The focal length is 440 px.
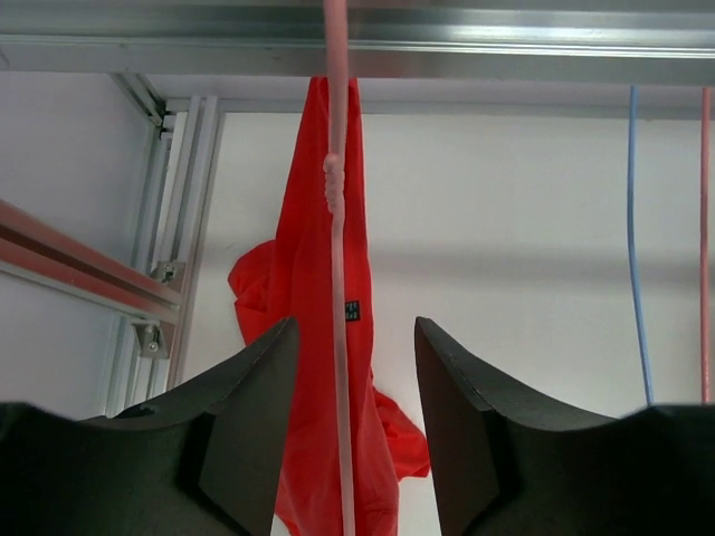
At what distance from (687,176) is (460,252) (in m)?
0.345

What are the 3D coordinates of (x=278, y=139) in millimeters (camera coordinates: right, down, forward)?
(-118, -198, 637)

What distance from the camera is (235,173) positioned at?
62.4cm

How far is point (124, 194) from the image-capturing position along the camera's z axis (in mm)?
606

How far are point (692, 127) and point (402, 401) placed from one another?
1.884 ft

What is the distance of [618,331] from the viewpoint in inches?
21.82

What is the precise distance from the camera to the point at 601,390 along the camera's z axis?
0.536 m

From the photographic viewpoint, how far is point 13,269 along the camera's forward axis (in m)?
0.285

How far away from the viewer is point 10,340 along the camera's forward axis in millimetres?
422

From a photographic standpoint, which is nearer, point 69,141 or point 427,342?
point 427,342

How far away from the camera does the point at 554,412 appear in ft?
0.233

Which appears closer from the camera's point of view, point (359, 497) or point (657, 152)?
point (359, 497)

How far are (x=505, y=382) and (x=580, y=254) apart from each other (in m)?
0.561

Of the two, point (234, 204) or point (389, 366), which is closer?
point (389, 366)

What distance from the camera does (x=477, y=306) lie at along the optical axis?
566mm

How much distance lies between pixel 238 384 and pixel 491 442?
0.162ft

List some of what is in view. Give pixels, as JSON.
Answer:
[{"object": "pink hanger", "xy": [337, 223]}]

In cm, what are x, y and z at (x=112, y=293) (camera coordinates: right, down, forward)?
(-22.4, 1.7, 39.4)
